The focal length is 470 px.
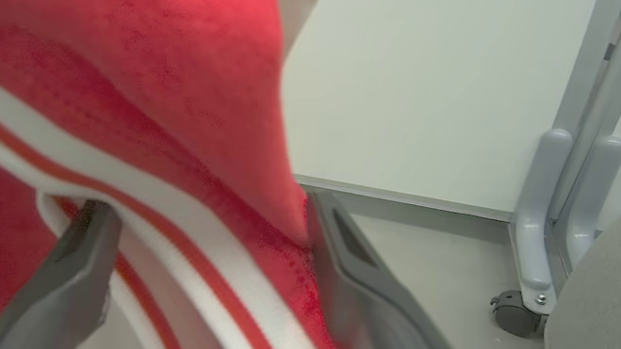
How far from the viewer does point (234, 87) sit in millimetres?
75

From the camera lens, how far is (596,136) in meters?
0.756

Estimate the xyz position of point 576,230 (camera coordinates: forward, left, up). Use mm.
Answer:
(802, -389, -84)

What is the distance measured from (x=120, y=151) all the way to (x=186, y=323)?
44 millimetres

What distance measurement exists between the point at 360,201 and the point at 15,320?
88.6 centimetres

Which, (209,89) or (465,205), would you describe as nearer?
(209,89)

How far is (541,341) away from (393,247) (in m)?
0.244

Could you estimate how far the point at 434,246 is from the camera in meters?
0.882

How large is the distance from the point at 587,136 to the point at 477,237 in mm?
245

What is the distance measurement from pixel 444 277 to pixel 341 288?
770 mm

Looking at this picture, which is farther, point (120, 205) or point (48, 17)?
point (120, 205)

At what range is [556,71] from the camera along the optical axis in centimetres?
72.6

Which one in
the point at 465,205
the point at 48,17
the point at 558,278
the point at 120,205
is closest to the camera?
the point at 48,17

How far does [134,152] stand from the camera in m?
0.085

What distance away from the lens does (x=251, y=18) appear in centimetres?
7.2

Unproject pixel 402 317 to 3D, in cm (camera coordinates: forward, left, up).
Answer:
(8.1, -1.4, -2.3)

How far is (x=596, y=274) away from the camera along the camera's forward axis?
0.506m

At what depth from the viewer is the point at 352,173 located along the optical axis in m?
0.876

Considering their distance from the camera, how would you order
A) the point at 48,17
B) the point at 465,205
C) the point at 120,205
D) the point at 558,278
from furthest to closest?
the point at 465,205 > the point at 558,278 > the point at 120,205 > the point at 48,17

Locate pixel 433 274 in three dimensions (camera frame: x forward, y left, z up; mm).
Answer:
(823, -192, -162)

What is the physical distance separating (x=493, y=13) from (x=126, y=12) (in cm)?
71.7

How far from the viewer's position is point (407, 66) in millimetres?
758

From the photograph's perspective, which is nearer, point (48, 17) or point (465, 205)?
point (48, 17)
